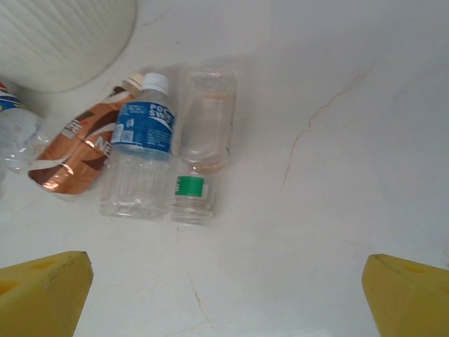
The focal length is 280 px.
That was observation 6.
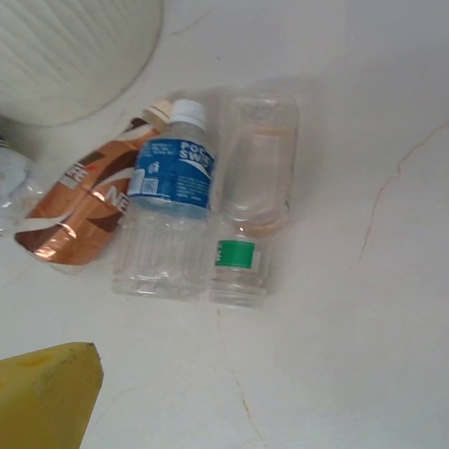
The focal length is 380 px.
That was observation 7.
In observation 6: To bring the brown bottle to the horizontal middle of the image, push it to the right.
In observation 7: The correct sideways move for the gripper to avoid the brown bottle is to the right.
